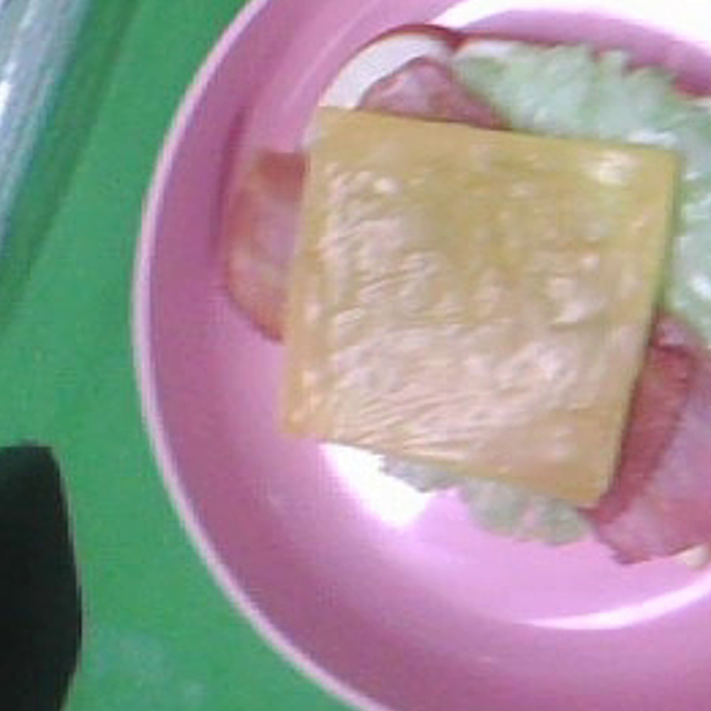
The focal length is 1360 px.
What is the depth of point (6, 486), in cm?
10.5
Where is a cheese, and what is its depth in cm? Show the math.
Pixel: (480, 268)
Edge pixels: (290, 276), (648, 331)
Span in the image = √((648 - 290)² + (331 - 276)²) = 362 px
Actual span ≈ 8.5 cm
Distance = focal length × actual span / span in the image = 1360 × 8.5 / 362 = 31.9 cm
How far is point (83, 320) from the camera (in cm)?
37.5
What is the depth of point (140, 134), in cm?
37.2
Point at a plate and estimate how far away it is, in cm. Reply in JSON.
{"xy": [486, 644], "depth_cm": 33.6}
